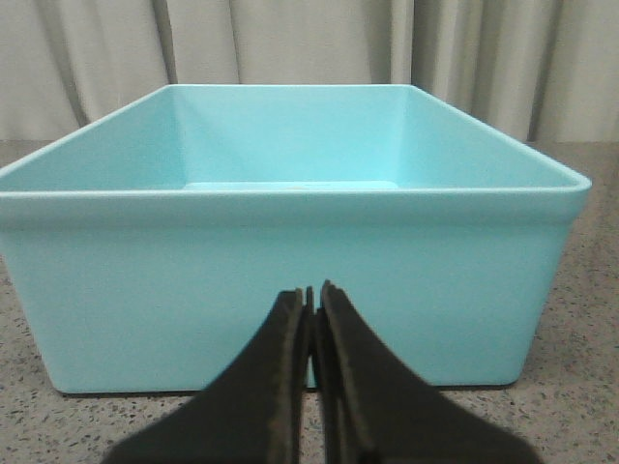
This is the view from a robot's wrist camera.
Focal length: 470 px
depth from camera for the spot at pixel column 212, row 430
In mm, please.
About 60 millimetres.
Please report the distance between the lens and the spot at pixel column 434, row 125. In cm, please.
About 37.2 centimetres.
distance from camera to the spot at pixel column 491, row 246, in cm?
About 19.0 centimetres.
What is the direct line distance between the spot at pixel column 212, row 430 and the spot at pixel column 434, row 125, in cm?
About 34.4 centimetres.
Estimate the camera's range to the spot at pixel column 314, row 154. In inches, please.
About 19.1 inches.
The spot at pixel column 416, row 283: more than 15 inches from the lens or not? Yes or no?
No.
